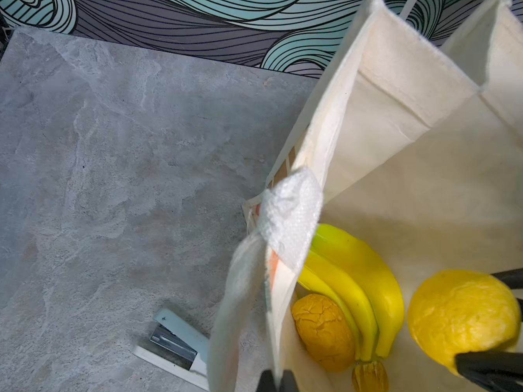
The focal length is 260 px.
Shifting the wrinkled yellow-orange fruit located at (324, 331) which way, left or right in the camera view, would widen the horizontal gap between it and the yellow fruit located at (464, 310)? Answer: Left.
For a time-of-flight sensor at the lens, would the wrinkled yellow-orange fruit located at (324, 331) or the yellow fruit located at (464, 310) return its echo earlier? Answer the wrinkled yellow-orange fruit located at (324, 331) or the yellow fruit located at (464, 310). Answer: The yellow fruit.
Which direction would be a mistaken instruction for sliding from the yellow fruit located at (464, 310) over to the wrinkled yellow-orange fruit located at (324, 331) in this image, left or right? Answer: Right.
